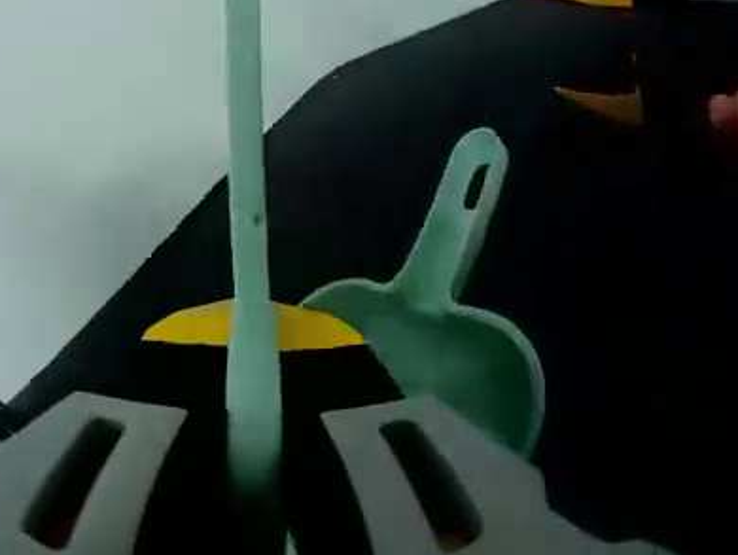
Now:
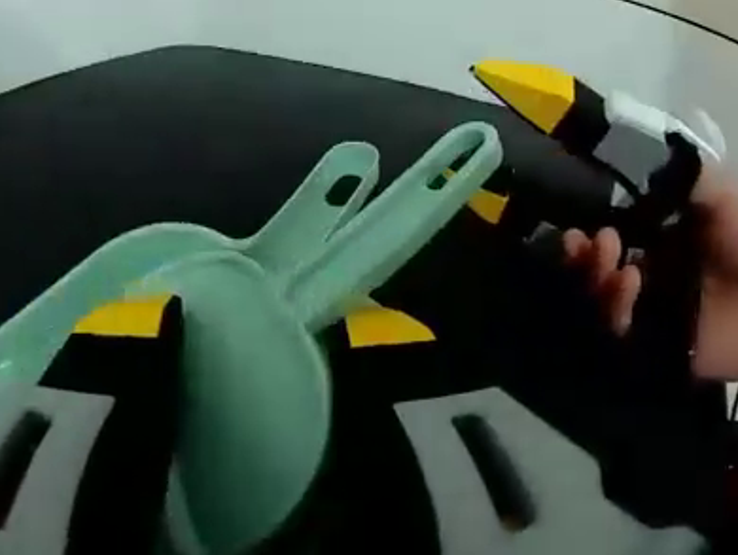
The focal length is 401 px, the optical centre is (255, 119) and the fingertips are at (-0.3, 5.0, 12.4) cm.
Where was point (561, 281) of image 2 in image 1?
[721, 160]
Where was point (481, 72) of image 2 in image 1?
out of view
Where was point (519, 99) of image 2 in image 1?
out of view
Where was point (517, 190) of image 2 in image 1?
[644, 78]
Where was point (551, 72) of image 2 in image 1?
out of view
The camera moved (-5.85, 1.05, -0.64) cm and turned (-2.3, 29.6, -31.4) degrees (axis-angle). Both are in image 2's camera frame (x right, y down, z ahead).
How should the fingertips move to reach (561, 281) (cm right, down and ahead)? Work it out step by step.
Same point in image 1: (721, 160)
Lens distortion: too large to triangulate
Depth by eye ≈ 14.8 cm
Right of the camera ≈ 15.7 cm
Down from the camera ≈ 8.3 cm
From the fingertips = (right, down, depth) − fingertips = (15.7, 8.3, 14.8) − (-0.3, 5.0, 12.4) = (16.0, 3.3, 2.4) cm
Would the fingertips close on that exact spot? no
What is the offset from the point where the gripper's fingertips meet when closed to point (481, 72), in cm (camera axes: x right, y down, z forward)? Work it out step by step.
Same point in image 1: out of view, so can't triangulate
Depth by eye ≈ 14.7 cm
Right of the camera ≈ 9.4 cm
Down from the camera ≈ -1.9 cm
From the fingertips = (right, down, depth) − fingertips = (9.4, -1.9, 14.7) − (-0.3, 5.0, 12.4) = (9.7, -6.9, 2.3) cm
Would the fingertips close on that exact spot? no
